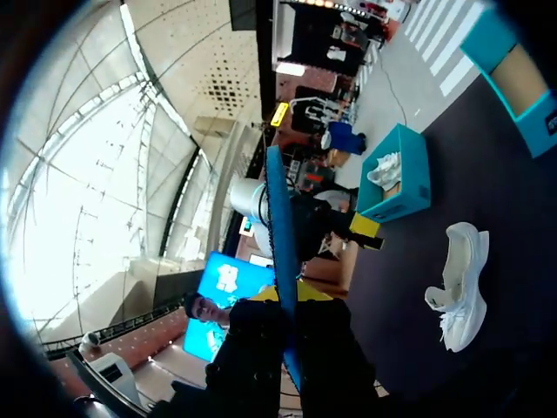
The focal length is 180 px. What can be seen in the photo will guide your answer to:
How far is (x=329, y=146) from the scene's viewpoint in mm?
3539

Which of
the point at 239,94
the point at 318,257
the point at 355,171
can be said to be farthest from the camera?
the point at 239,94

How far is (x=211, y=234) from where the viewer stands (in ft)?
20.27

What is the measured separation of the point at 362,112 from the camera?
391.7cm

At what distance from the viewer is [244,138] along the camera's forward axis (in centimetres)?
648.2

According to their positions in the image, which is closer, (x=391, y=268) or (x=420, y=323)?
(x=420, y=323)

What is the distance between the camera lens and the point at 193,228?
5784 millimetres

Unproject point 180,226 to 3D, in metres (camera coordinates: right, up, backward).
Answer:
(-3.673, -0.420, -5.328)

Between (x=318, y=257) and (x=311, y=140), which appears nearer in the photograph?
(x=318, y=257)

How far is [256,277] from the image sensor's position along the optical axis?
1555mm

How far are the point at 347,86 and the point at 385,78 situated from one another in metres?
2.98

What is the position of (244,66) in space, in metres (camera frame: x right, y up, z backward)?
(-1.521, 4.820, -4.409)

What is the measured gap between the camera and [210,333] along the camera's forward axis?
1220 millimetres

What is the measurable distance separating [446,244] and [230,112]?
7115mm

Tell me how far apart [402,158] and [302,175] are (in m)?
5.12

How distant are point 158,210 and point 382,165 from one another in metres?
5.66

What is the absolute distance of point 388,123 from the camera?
2.44 meters

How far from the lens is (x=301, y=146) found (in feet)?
21.89

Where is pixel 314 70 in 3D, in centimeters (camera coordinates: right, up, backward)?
(83.4, 502.7, -490.9)

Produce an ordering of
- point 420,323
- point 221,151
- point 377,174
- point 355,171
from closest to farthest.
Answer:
point 420,323, point 377,174, point 355,171, point 221,151

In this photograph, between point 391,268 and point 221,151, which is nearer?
point 391,268

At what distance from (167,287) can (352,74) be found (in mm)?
9012

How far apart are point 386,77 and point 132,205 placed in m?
6.57
